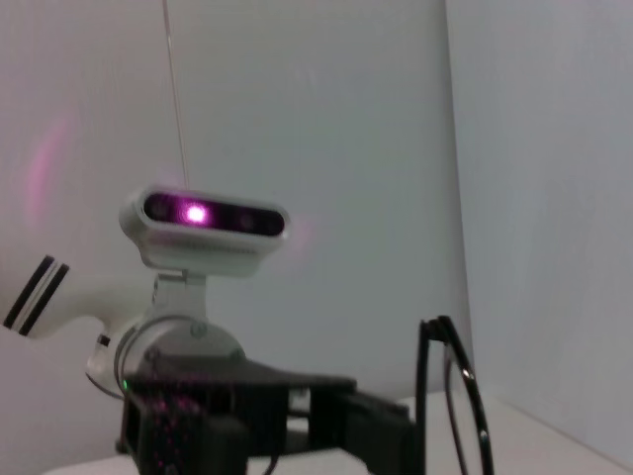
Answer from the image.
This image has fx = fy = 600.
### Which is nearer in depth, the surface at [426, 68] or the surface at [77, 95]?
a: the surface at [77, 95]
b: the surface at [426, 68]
a

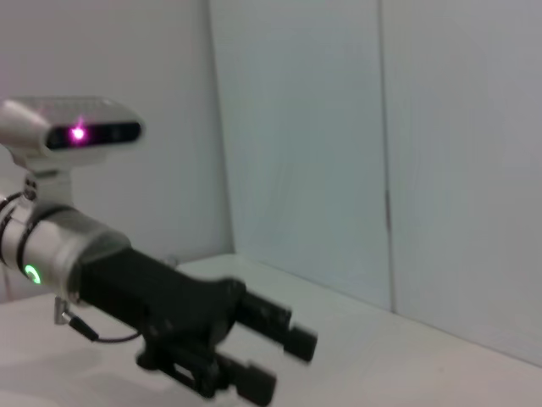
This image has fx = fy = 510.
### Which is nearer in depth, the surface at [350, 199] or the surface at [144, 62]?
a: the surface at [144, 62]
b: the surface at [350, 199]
b

